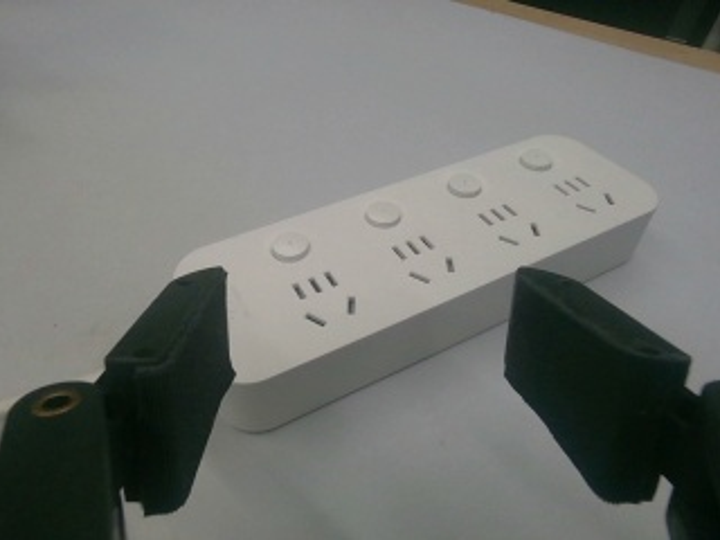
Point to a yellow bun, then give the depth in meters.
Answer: not in view
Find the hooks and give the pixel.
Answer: no hooks in this image
